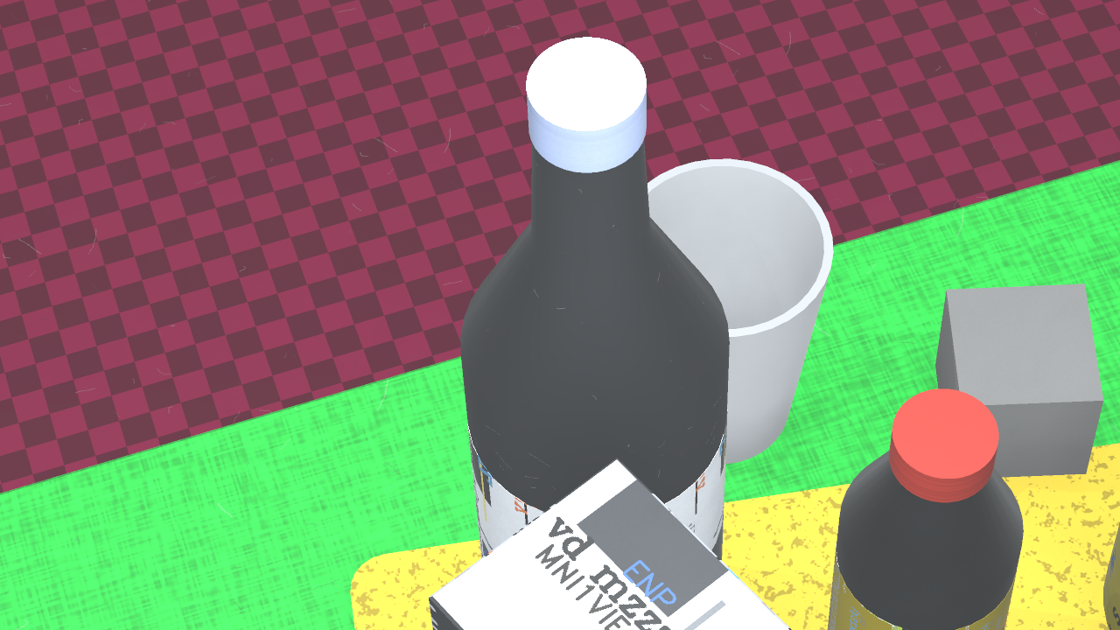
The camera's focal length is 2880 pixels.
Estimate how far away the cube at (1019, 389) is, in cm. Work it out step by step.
Physical size ≈ 6.6 cm
Edge pixels: (1015, 287), (1023, 476)
Size in pixels = √((1023 - 1015)² + (476 - 287)²) = 189 px
Distance = focal length × physical size / size in pixels = 2880 × 6.6 / 189 = 100.6 cm
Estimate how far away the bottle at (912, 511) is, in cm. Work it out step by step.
Physical size ≈ 5.3 cm
Edge pixels: (842, 504), (1022, 523)
Size in pixels = √((1022 - 842)² + (523 - 504)²) = 181 px
Distance = focal length × physical size / size in pixels = 2880 × 5.3 / 181 = 84.3 cm
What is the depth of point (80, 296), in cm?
210.1
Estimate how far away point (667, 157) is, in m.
2.158
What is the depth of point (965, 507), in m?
0.821
